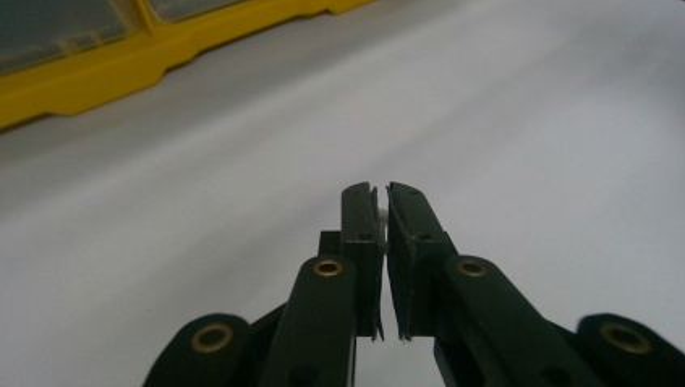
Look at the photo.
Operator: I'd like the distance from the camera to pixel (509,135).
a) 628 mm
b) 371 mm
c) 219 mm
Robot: c
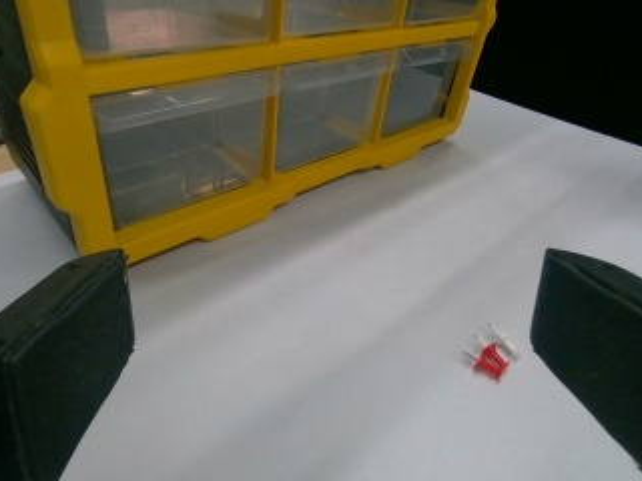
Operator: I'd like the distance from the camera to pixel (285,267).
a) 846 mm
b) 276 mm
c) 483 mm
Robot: b
